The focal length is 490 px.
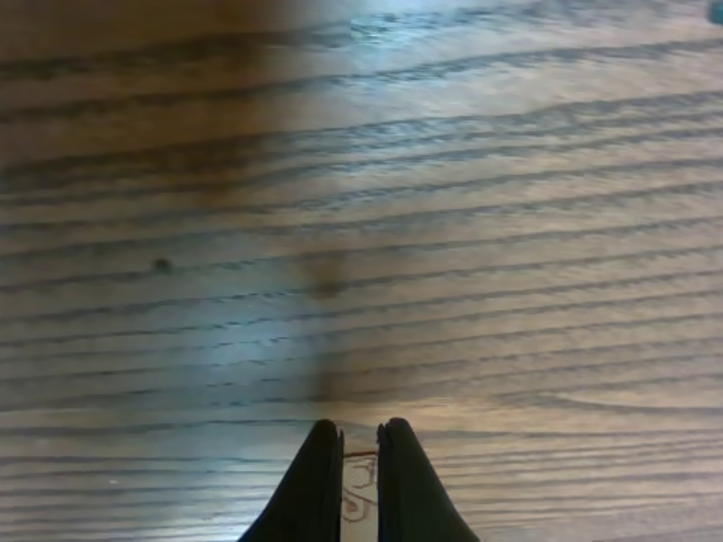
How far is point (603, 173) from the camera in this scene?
0.366 ft

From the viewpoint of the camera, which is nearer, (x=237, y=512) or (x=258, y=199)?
(x=258, y=199)

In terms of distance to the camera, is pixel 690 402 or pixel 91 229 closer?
pixel 91 229

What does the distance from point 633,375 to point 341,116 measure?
0.11 metres

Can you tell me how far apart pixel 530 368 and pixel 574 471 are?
5.2cm

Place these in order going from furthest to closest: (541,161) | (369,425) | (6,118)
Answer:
(369,425) → (541,161) → (6,118)

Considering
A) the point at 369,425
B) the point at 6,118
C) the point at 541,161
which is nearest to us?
the point at 6,118

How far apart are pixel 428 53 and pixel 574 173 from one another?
0.04m

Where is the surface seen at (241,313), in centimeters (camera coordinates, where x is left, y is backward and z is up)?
(2.8, -11.2, -1.0)

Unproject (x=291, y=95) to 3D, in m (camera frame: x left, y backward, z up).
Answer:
(0.013, -0.092, 0.033)

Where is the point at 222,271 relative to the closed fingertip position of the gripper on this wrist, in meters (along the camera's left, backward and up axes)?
(0.028, -0.011, 0.034)

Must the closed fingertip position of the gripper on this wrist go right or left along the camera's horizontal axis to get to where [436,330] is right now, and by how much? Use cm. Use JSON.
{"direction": "right", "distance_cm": 2.1}

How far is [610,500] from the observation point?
0.566ft

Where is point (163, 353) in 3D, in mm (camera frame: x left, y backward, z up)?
(46, -113, -19)

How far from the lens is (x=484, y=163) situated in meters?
0.10

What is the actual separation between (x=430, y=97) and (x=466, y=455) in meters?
0.10

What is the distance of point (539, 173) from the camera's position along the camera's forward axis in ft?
0.36

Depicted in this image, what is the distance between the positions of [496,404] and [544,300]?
3.5cm

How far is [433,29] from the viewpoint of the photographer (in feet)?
0.30

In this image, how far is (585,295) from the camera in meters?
0.13

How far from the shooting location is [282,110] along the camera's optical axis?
93 mm

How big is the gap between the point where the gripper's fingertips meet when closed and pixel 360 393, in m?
0.03

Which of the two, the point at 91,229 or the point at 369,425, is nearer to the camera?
the point at 91,229

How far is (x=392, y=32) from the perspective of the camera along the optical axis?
0.296 feet

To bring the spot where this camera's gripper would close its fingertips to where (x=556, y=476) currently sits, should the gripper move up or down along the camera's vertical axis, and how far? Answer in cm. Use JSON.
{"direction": "down", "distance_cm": 3.3}

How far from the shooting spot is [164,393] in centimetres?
11.9

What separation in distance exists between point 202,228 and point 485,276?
66 mm
